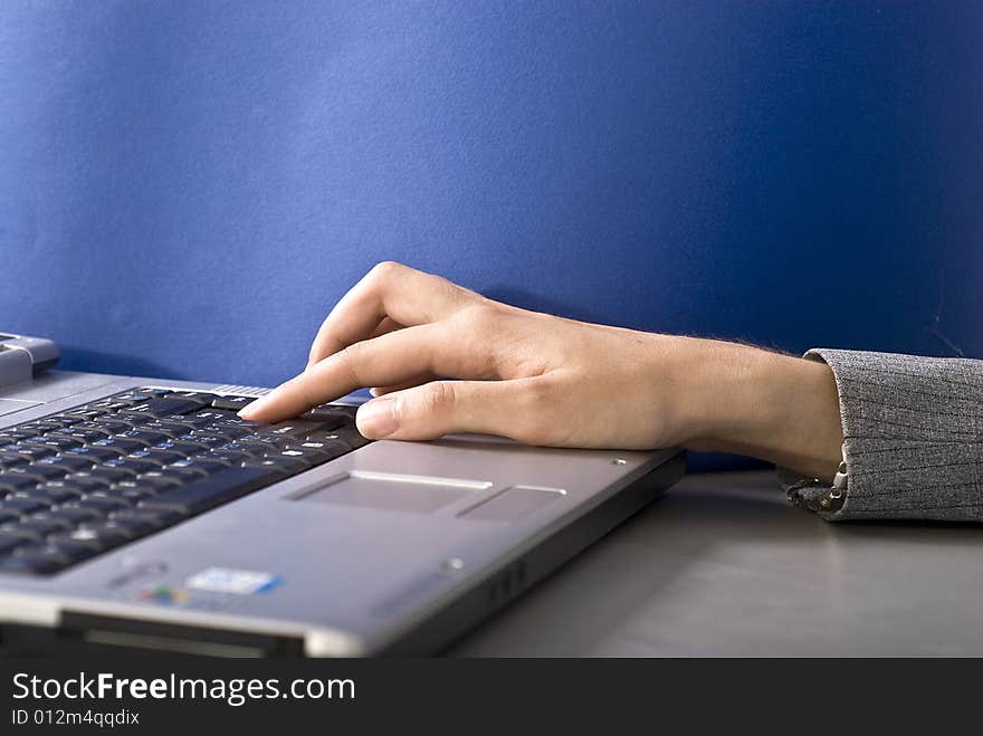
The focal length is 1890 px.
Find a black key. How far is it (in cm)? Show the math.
Pixel: (212, 490)
Opposite edges: (139, 507), (279, 474)
Apparent span = √((279 - 139)² + (507 - 474)²) = 144 px
Actual span ≈ 5.2 cm
Distance from the camera = focal length · actual span / apparent span = 1890 · 5.2 / 144 = 68.2 cm
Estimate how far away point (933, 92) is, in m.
0.894
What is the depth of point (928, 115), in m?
0.894
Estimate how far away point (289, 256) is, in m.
0.936
